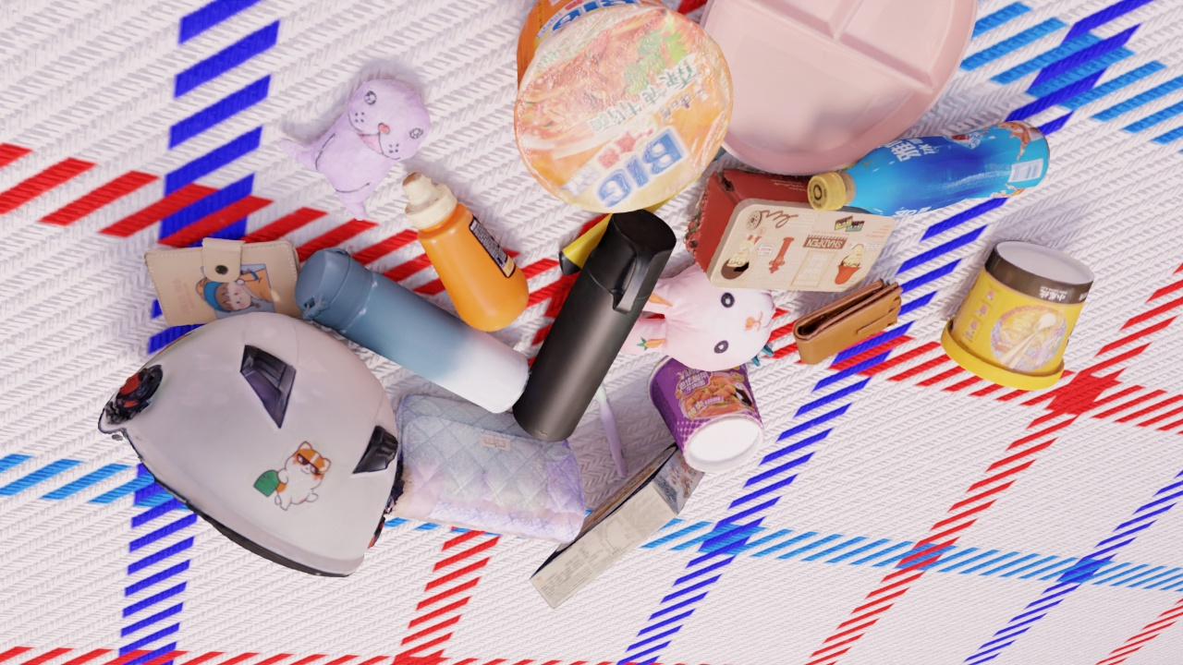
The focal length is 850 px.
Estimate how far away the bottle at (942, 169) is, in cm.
71.8
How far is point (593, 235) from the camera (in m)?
0.731
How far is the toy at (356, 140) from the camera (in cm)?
63.8
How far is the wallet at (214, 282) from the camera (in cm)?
70.6
